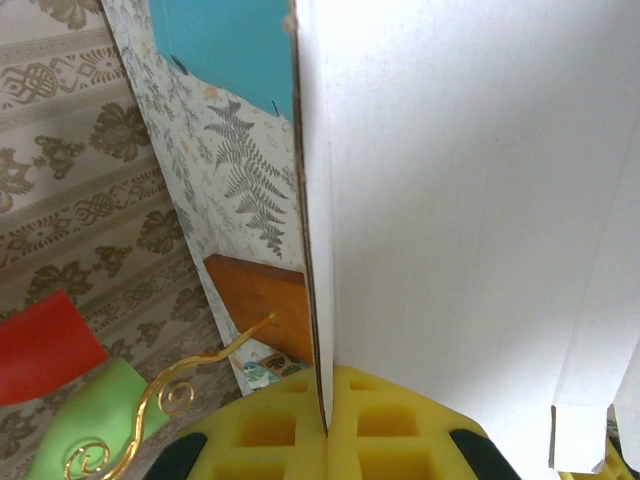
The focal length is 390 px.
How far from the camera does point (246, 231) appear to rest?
0.42 m

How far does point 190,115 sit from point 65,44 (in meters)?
0.14

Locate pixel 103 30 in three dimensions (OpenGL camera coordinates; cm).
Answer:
(-22.5, 21.5, -39.6)

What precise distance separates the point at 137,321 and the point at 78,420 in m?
0.21

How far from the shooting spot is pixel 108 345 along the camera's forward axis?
1.725 ft

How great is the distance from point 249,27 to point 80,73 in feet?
0.85

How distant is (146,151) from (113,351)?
27.9cm

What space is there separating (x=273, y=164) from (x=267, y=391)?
26.8 cm

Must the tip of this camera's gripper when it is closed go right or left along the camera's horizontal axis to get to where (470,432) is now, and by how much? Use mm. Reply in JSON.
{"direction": "right", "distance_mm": 23}

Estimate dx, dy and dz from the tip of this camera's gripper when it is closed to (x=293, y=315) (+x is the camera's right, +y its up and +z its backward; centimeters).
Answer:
(-3.2, -4.3, -31.3)

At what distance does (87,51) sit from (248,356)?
0.46m

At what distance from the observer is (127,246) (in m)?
0.50

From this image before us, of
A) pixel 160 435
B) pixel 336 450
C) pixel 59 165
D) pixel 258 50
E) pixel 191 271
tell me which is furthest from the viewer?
pixel 160 435

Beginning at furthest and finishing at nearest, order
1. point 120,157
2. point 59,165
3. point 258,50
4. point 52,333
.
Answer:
1. point 120,157
2. point 59,165
3. point 52,333
4. point 258,50

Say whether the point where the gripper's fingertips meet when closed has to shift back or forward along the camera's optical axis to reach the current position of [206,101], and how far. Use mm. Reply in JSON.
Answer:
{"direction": "forward", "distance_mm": 251}

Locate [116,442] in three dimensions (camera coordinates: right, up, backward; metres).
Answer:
(-0.185, -0.181, -0.345)

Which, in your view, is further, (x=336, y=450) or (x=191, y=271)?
(x=191, y=271)

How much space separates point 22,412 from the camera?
466 mm

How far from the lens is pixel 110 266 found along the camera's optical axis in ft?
1.61

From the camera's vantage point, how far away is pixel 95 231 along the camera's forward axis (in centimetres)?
46.1

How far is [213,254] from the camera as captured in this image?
1.638 ft

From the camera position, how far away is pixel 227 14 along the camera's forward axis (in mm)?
247

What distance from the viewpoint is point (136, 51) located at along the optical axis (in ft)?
1.23

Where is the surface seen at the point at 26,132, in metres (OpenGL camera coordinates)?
(-0.289, 0.105, -0.377)

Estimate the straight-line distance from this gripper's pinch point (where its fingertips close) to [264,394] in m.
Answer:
0.02

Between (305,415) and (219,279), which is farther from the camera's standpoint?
(219,279)
